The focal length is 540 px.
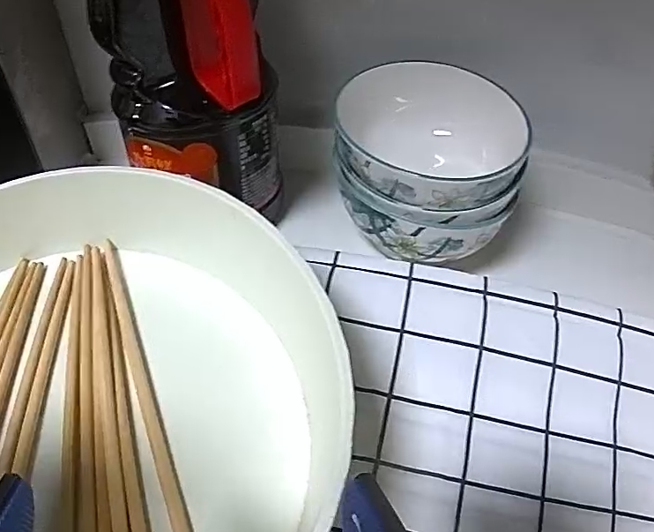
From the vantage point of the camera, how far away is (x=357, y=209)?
321 mm

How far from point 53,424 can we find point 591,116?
40.5cm

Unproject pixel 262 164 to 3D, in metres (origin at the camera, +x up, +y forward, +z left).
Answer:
(0.062, 0.327, 0.037)

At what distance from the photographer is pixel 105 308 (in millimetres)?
281

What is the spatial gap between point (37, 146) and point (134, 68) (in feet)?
0.412

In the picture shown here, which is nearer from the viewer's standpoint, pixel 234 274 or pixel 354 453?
pixel 354 453

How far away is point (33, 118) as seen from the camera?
33.0cm

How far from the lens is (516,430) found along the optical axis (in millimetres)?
276

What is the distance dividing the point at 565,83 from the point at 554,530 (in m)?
0.284

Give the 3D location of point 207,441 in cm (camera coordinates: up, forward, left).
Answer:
(-8.1, 23.7, 5.4)

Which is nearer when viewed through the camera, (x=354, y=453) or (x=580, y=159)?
(x=354, y=453)

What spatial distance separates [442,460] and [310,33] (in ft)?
0.914

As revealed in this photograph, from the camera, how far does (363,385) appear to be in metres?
0.288

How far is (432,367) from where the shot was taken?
29.5 centimetres

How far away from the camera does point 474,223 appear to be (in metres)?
0.300

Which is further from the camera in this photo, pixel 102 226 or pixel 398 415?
pixel 102 226

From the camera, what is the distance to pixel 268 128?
1.046 ft

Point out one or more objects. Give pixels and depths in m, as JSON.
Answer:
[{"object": "round cream plate", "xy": [278, 278], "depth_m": 0.253}, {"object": "white black-gridded cloth", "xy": [583, 463], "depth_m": 0.265}]
